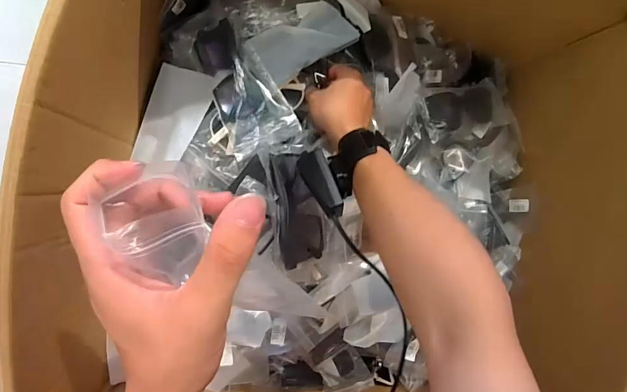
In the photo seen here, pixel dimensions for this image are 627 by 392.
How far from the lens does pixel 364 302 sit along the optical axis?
525 millimetres

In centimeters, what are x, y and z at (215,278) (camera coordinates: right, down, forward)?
(-4.2, 3.5, 16.4)

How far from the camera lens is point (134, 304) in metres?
0.166

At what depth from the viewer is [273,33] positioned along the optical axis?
0.466 metres

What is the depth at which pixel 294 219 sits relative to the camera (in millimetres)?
462

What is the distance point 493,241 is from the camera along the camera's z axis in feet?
1.942

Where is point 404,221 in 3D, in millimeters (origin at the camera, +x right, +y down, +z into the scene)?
(74, 20, 313)

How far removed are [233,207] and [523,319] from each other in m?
0.583

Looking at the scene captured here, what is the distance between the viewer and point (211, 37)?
462mm

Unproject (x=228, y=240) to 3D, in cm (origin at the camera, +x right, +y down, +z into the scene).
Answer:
(-3.6, 1.9, 16.6)

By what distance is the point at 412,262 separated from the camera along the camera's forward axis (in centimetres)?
29.7

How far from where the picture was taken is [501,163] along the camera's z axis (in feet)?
2.026

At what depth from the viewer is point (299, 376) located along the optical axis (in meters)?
0.611

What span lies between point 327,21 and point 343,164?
0.684 feet

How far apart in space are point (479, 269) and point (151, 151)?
38.9 centimetres

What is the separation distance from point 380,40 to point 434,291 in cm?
37.8
